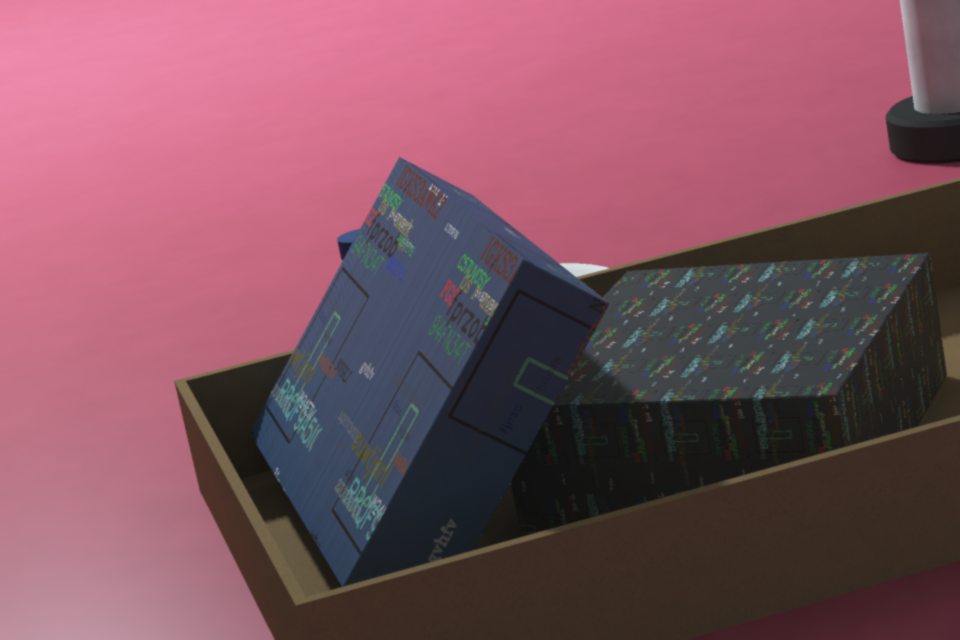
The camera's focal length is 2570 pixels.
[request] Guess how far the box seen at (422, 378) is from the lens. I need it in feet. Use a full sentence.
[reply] In this image, the depth of the box seen at (422, 378) is roughly 4.5 feet.
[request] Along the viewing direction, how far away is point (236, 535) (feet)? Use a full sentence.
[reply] The camera sees point (236, 535) at a depth of 4.8 feet.
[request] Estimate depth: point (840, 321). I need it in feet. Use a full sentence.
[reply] From the lens, point (840, 321) is about 4.8 feet away.
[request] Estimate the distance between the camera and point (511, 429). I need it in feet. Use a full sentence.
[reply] The scene depth at point (511, 429) is 4.4 feet.
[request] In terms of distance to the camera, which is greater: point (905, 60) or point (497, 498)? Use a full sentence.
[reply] Comparing how far point (905, 60) and point (497, 498) are from the camera, the farther is point (905, 60).
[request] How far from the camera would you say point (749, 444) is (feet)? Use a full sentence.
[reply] Point (749, 444) appears at a camera distance of 4.5 feet.
